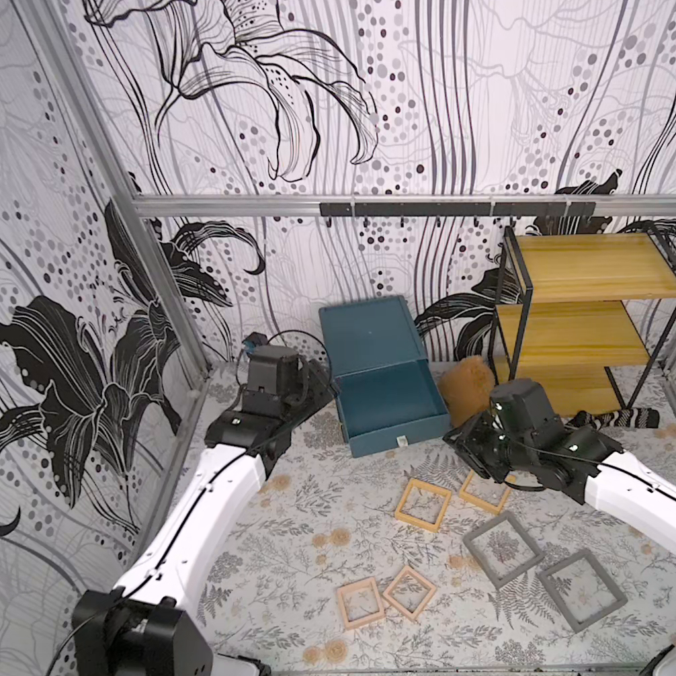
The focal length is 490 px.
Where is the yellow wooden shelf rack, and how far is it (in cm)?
(640, 269), 99.2 cm
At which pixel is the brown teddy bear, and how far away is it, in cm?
(473, 373), 103.7 cm
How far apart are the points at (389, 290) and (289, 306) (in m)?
0.237
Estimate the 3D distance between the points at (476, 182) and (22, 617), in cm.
102.9
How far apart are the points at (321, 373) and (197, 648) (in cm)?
39.7
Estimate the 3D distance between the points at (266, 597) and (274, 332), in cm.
61.8
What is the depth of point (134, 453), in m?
0.988
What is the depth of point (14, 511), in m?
0.696
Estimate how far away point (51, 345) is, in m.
0.754
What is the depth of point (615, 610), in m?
0.848
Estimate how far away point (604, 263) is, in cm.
100.8
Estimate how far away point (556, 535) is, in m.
0.946
